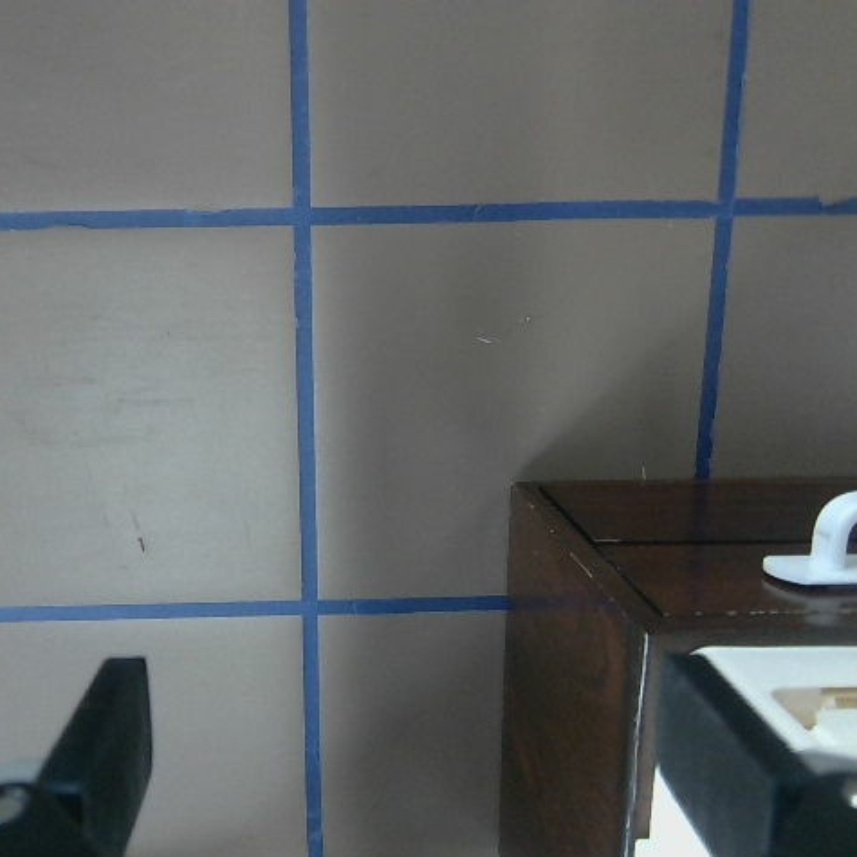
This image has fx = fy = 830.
Give the lateral move that would center the gripper on the handle near x=827, y=567. (Unit: mm) right: 205
How far does the hand need to go straight ahead to be even with the handle near x=827, y=567 (mm)? Number only. 205
